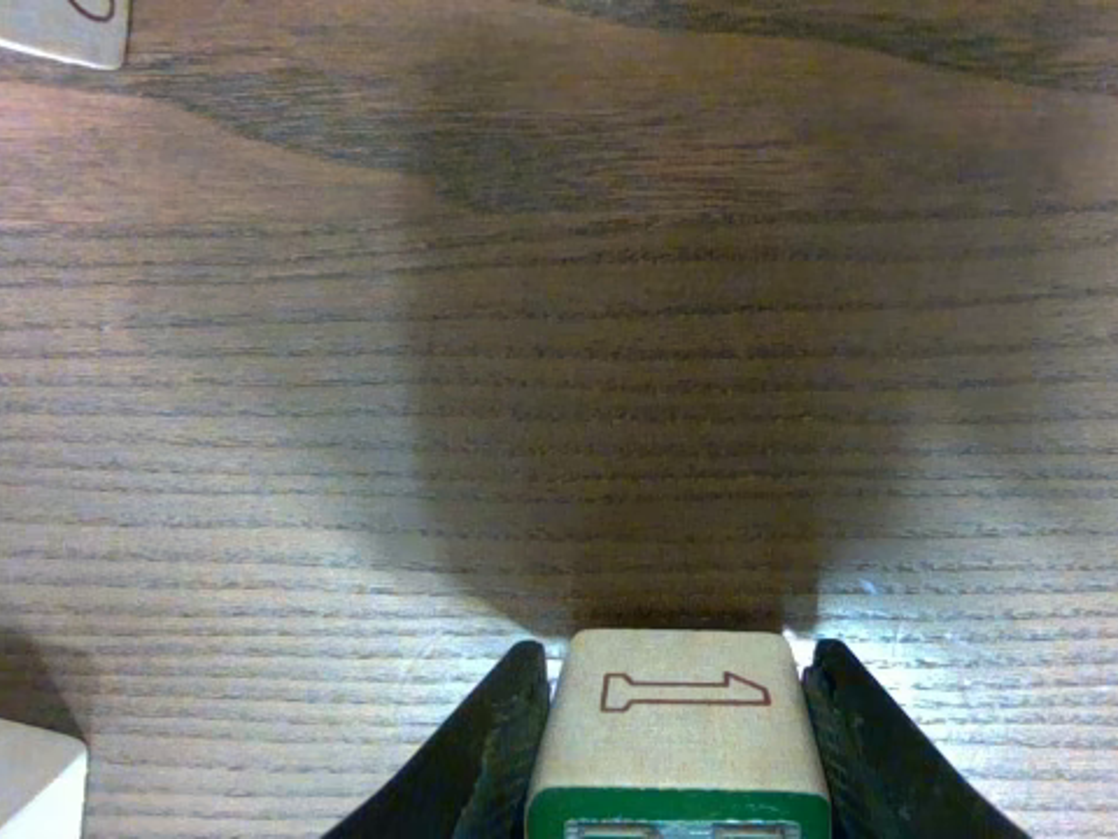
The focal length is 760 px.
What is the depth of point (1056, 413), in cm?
9.4
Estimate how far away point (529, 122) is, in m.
0.086
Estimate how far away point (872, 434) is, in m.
0.096
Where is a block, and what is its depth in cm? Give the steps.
Location: (676, 758)
Edges: (546, 734), (811, 734)
Apparent size = 811 − 546 = 265 px
Physical size ≈ 2.8 cm
Depth = focal length × physical size / apparent size = 760 × 2.8 / 265 = 8.0 cm
